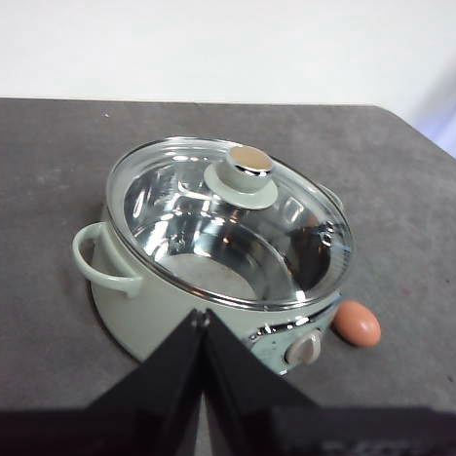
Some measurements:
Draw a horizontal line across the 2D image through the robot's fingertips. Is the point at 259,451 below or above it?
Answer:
The point at 259,451 appears below the robot's fingertips in the 2D image.
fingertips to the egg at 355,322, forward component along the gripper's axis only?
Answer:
Projected onto the approach axis, the distance from the fingertips to the egg at 355,322 comes to 321 mm.
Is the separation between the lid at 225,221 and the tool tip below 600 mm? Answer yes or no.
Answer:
Yes
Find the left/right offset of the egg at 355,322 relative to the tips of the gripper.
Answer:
With respect to the gripper tips, the lateral displacement of the egg at 355,322 is 174 mm to the right.
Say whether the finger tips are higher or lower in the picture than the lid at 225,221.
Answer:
The finger tips are lower in the picture.
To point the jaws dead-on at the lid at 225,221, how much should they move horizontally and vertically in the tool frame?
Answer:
The sideways and vertical offset from the gripper's axis to the lid at 225,221 is 30 mm to the right and 101 mm down.
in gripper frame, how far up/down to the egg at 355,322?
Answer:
For the arm to point straight at the egg at 355,322, its up/down shift in the tool frame is 197 mm down.
